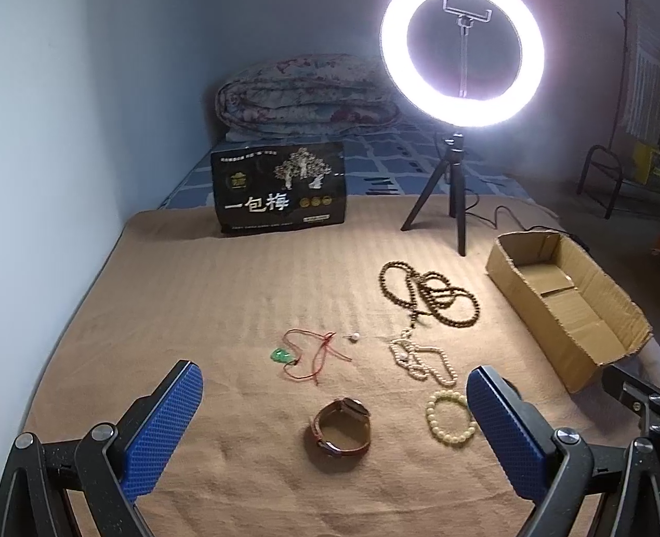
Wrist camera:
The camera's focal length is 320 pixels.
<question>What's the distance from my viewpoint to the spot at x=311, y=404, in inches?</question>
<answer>roughly 12.2 in</answer>
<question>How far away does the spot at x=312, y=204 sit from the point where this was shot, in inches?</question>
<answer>roughly 22.2 in</answer>
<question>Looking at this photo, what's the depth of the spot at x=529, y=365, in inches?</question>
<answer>roughly 13.0 in</answer>
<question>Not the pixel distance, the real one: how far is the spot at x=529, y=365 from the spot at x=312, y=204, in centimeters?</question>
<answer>roughly 43.4 cm</answer>
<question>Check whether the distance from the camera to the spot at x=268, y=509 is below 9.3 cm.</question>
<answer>nope</answer>
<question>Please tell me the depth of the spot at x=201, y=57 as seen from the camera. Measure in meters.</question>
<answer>roughly 0.925 m</answer>
